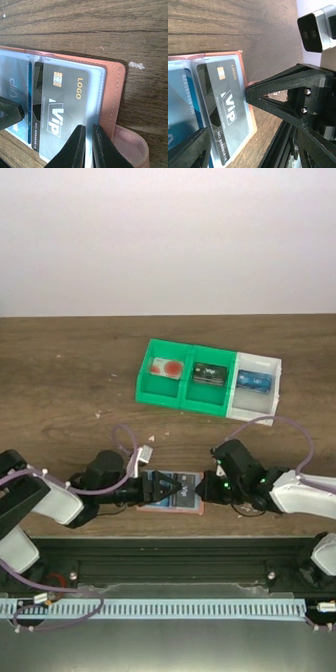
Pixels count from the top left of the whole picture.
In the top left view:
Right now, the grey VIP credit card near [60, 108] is three centimetres from the gripper tips.
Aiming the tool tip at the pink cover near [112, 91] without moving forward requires one centimetre to the right and three centimetres up.
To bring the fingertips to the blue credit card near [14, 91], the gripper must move eight centimetres to the left, one centimetre up and five centimetres forward.
